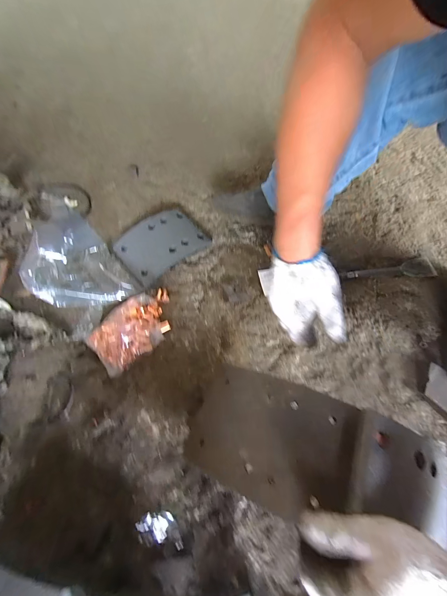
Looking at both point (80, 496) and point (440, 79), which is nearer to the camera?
point (440, 79)

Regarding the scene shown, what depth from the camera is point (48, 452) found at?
0.410 metres

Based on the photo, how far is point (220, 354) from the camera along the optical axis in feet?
1.553

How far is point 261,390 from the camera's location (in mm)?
320

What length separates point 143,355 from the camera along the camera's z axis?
468mm

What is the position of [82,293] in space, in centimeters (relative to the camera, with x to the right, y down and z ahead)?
(-26.5, -0.8, 47.8)

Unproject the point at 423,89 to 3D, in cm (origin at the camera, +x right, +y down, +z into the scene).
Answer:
(24.5, -25.4, 31.2)

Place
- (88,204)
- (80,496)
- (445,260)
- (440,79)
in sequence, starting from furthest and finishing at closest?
(88,204), (445,260), (80,496), (440,79)

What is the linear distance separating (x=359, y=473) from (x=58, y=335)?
0.517m

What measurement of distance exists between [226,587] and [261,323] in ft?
1.235

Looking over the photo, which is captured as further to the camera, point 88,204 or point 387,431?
point 88,204

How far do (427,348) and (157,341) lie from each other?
0.515m

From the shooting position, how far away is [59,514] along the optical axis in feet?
1.228

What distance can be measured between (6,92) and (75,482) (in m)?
1.512

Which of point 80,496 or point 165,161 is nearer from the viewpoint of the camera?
point 80,496

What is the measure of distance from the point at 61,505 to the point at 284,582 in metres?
0.332

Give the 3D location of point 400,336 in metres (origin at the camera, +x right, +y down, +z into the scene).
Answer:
(0.348, 0.075, 0.500)

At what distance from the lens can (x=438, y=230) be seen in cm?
63.5

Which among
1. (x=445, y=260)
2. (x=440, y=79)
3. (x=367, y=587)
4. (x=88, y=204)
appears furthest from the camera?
(x=88, y=204)

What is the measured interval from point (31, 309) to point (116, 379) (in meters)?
0.256

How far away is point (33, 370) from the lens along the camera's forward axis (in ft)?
1.519

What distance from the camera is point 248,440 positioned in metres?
0.292

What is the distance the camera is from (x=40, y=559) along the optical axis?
34.6 centimetres
